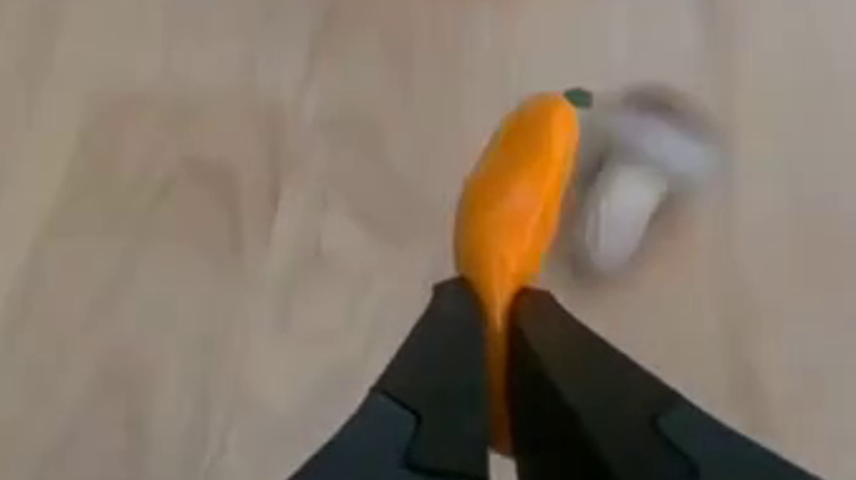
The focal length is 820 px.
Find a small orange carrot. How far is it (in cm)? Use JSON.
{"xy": [506, 221], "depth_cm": 11.1}
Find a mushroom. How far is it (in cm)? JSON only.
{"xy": [652, 157], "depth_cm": 18.1}
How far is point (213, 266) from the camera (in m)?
0.16
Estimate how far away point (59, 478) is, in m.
0.14
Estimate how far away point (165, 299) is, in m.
0.16
